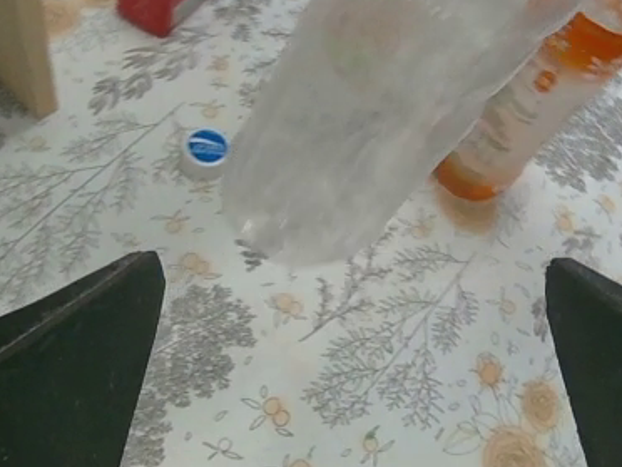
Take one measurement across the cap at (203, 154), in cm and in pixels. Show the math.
True size: about 3.1 cm
Edge pixels: (203, 129), (203, 178)
Size in the image = 178 - 129 = 49 px
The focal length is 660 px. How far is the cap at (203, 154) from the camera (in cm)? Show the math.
Depth = focal length * true size / size in the image = 660 * 3.1 / 49 = 41.8 cm
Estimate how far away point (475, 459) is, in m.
0.376
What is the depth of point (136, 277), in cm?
13.5
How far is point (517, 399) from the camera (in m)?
0.402
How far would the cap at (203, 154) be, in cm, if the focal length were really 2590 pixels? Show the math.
Depth = focal length * true size / size in the image = 2590 * 3.1 / 49 = 163.9 cm
